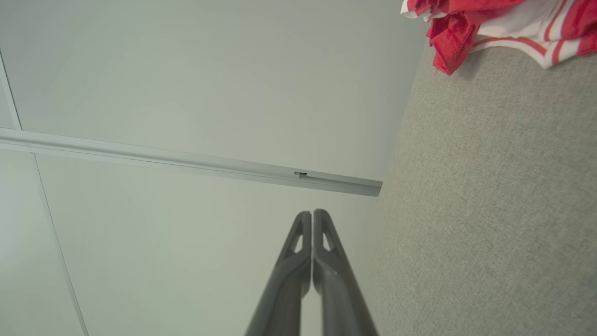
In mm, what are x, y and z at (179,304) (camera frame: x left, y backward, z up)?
(440, -910, -500)

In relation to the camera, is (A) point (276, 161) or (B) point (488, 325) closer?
(B) point (488, 325)

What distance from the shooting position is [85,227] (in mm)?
820

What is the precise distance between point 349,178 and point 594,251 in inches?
25.04

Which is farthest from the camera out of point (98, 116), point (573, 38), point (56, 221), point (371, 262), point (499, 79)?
point (56, 221)

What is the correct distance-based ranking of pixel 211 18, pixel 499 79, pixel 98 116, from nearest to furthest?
pixel 499 79
pixel 211 18
pixel 98 116

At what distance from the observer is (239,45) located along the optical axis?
2.127ft

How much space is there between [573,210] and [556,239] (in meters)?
0.017

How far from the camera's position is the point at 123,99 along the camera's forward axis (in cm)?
69.7

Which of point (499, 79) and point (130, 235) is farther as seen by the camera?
point (130, 235)

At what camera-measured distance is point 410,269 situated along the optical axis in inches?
10.38

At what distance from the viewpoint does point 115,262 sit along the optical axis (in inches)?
33.99

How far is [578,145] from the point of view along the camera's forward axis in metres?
0.125

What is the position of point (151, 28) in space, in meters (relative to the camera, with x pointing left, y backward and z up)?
(0.347, -0.645, 0.329)

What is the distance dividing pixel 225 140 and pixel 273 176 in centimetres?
16.2

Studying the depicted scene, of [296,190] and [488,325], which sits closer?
[488,325]

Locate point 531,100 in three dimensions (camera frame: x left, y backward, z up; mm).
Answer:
(-149, -160, 43)

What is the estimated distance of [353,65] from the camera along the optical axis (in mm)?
651

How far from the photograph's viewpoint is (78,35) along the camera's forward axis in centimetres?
65.0

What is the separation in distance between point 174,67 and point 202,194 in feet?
1.138

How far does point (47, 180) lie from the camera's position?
76.7 centimetres

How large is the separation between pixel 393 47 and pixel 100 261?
3.641 feet

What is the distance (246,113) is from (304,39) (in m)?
0.228
